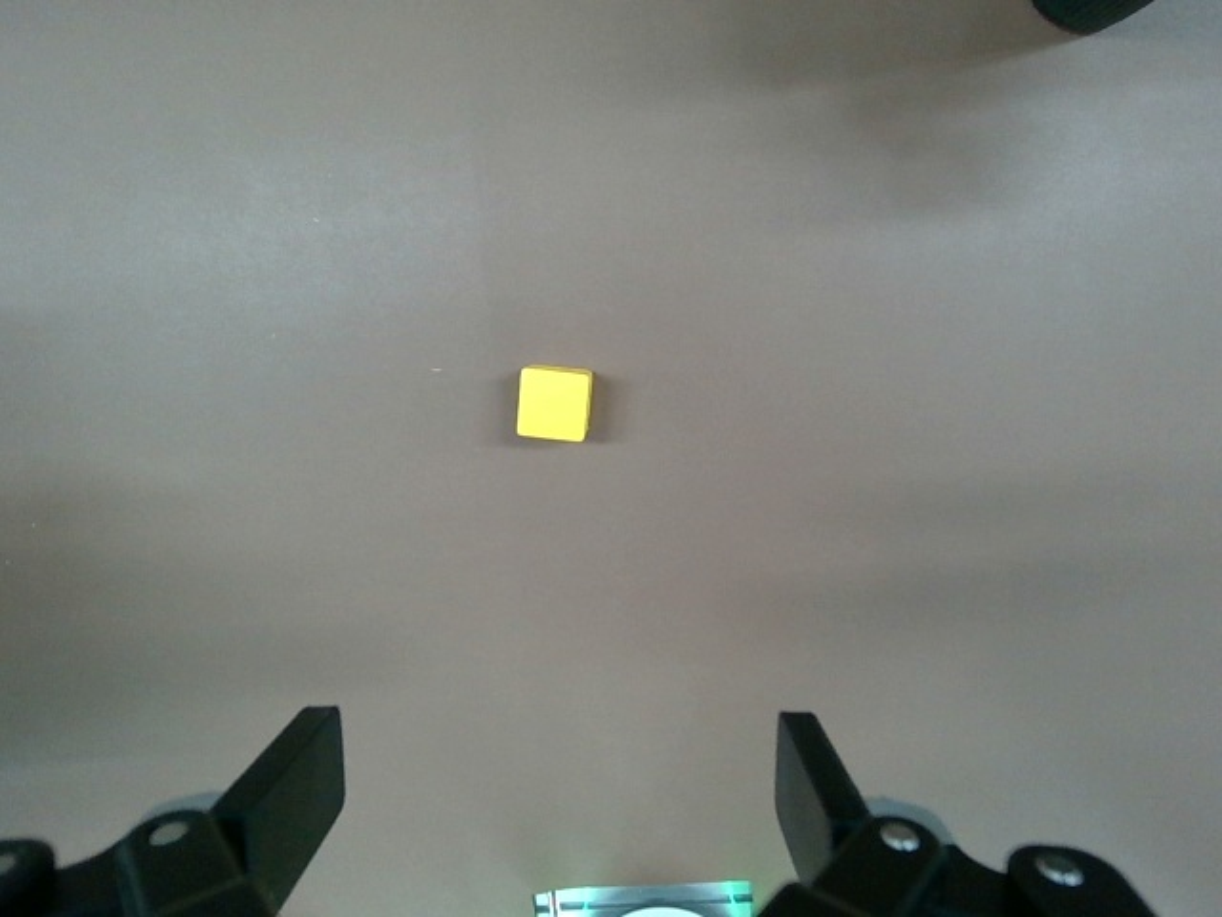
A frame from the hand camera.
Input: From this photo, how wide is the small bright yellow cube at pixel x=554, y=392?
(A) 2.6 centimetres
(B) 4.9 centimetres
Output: B
